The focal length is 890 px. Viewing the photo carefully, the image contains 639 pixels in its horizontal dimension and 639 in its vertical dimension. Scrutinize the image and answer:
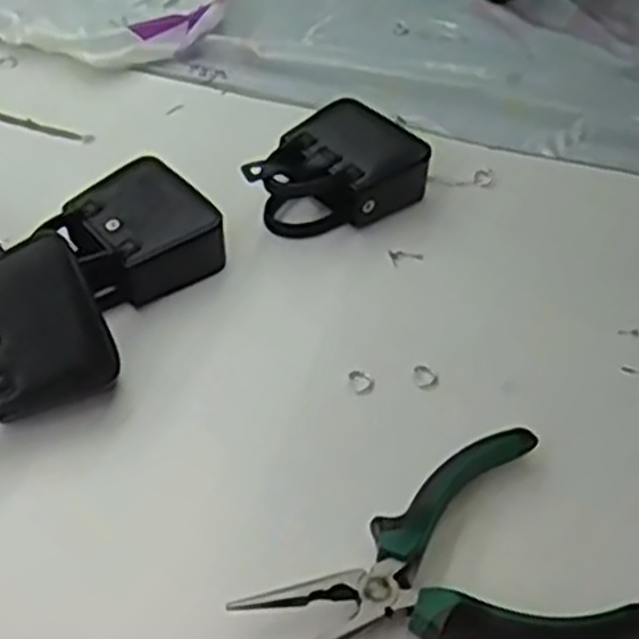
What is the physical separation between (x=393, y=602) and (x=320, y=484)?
69mm

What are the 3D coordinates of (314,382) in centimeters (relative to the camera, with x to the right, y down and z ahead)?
(-0.2, 3.1, 44.0)

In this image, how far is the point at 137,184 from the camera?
19.17 inches

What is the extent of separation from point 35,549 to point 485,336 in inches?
9.49

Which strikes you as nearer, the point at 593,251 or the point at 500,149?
the point at 593,251

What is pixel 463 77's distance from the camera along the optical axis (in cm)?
62.1

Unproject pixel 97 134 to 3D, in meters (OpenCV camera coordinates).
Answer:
(-0.146, -0.122, 0.576)

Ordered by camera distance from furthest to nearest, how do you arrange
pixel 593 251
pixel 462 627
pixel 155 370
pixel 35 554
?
pixel 593 251, pixel 155 370, pixel 35 554, pixel 462 627

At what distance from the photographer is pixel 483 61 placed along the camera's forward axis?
0.65 meters

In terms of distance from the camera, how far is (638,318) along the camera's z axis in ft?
1.55

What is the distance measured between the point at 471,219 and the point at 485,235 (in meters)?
0.01

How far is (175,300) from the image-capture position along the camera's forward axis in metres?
0.48

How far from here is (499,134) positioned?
1.925 ft

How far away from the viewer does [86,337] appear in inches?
16.07

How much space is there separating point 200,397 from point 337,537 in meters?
0.09

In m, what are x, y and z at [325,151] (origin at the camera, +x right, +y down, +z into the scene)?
(0.003, -0.098, 0.515)

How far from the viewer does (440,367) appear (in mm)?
450

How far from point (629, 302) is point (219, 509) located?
238 mm

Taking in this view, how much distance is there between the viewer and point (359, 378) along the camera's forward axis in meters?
0.45

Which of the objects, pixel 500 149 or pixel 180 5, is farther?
pixel 180 5

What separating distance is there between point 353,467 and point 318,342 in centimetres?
7.3

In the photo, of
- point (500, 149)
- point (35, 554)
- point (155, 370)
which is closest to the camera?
point (35, 554)

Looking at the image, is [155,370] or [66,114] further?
[66,114]
